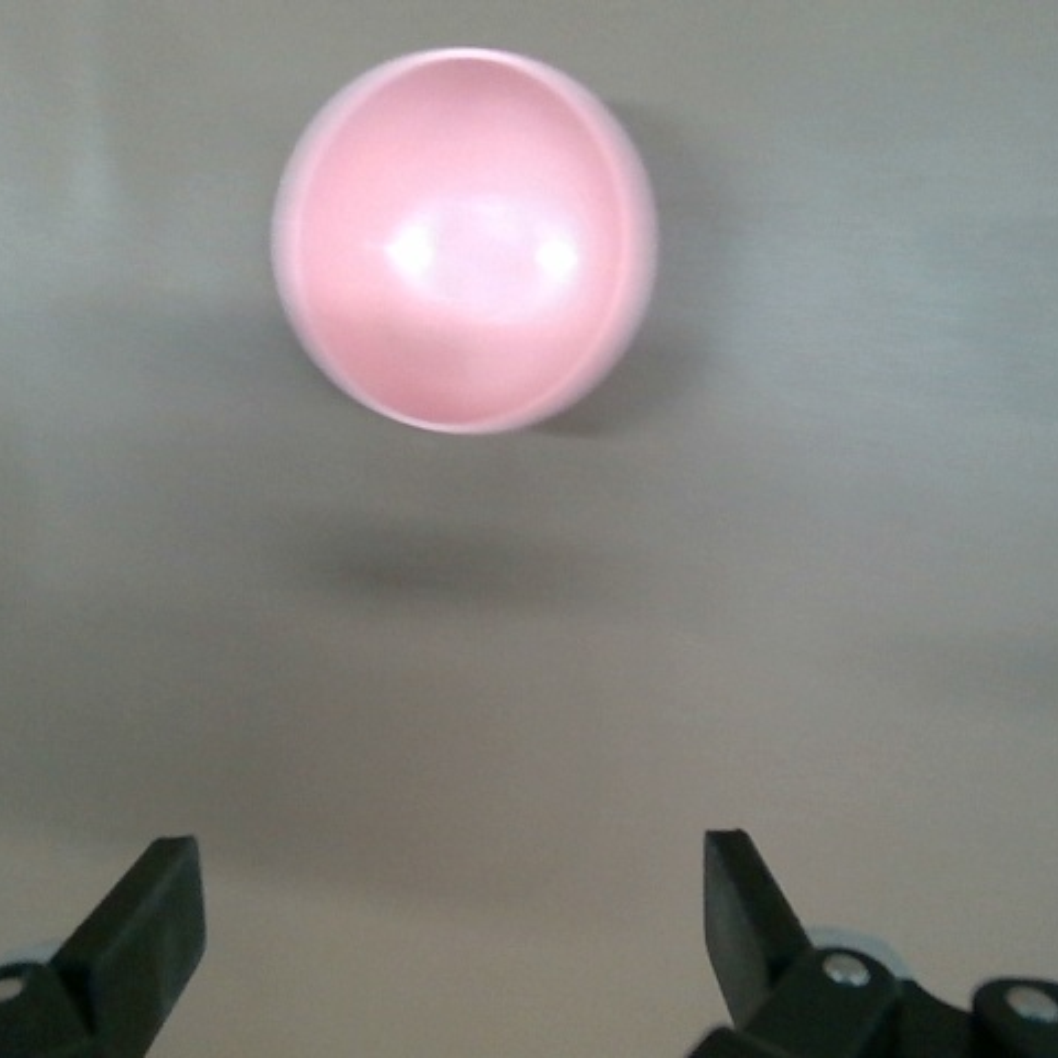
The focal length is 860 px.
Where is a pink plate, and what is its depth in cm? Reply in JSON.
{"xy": [466, 243], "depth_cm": 36.0}
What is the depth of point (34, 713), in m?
0.463
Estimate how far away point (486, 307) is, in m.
0.365
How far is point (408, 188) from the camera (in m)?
0.350
